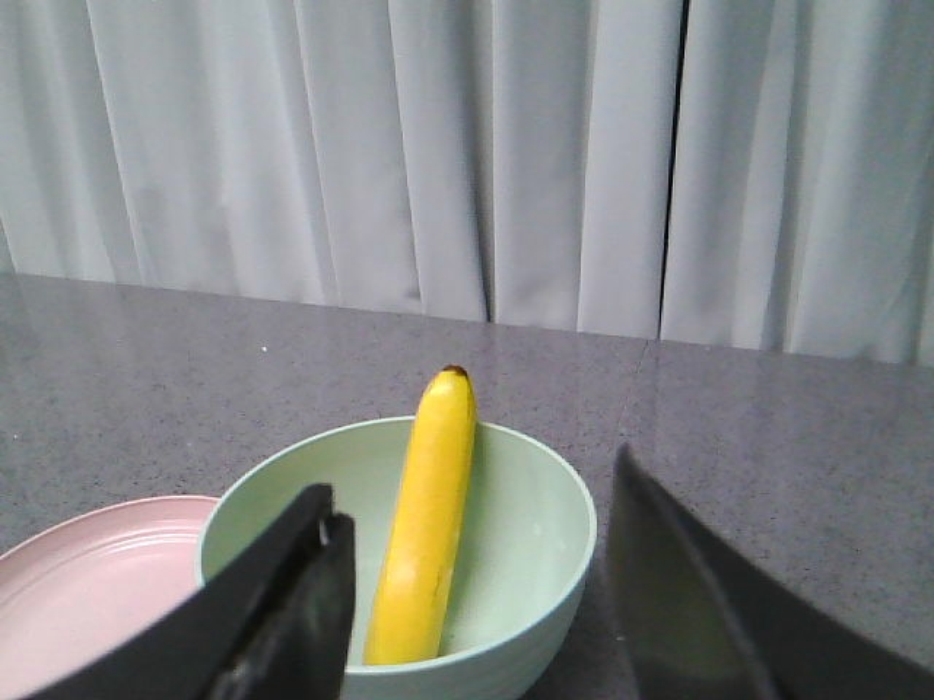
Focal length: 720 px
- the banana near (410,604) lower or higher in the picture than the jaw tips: lower
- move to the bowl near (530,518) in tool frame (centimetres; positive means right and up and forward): 4, -18, 26
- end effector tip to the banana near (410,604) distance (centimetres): 27
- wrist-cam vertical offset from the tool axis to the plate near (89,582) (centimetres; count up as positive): -24
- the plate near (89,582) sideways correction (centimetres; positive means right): -25
